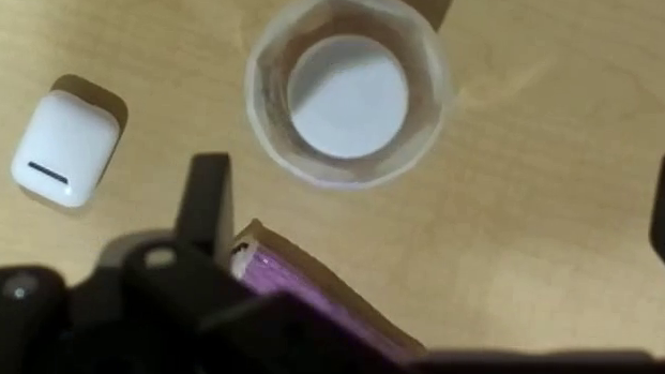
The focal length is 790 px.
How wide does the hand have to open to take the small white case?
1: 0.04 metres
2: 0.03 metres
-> 1
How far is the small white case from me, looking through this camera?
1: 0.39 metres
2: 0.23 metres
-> 1
